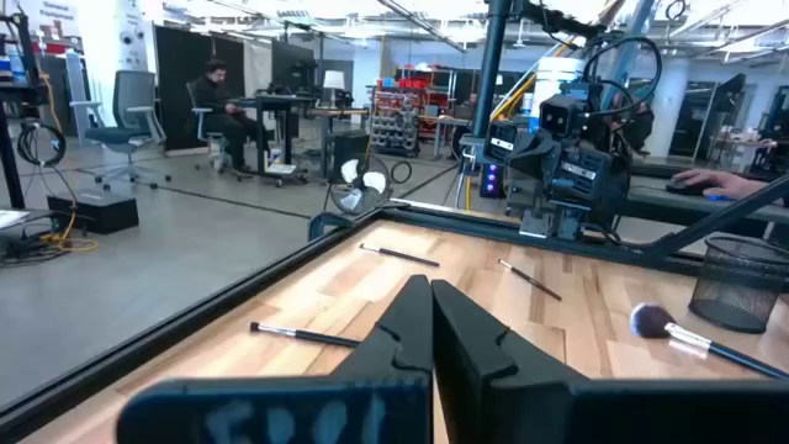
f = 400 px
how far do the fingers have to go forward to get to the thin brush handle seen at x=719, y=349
7.8 inches

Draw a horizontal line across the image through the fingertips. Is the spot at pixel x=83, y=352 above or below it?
below

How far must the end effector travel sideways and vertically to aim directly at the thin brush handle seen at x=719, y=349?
right: 10.9 inches, down: 6.7 inches

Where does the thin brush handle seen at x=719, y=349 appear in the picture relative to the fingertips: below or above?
below

